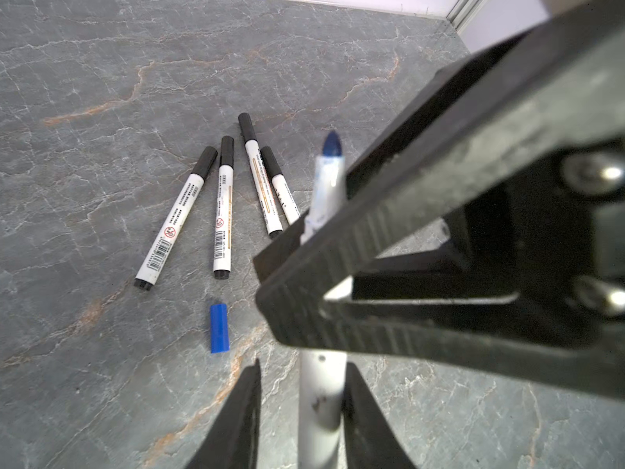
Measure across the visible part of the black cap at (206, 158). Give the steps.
Physical span ~ 3.1 cm
Endpoints: (198, 175), (212, 147)
Span in pixels = sqrt((212 - 198)**2 + (175 - 147)**2) = 31 px
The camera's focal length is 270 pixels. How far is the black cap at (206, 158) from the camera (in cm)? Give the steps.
Distance = focal length * physical span / span in pixels = 270 * 3.1 / 31 = 27.0 cm
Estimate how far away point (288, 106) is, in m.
0.33
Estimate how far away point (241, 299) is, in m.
0.23
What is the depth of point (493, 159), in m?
0.04
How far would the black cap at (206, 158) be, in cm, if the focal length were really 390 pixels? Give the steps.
Distance = focal length * physical span / span in pixels = 390 * 3.1 / 31 = 39.0 cm
